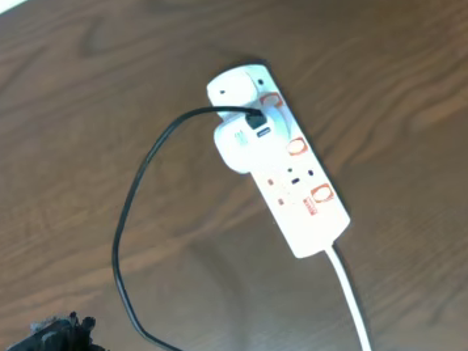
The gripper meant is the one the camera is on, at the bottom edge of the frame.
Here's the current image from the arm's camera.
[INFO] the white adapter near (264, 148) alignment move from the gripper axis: 2.5 cm to the left, then 6.0 cm down
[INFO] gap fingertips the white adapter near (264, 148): 31.1 cm
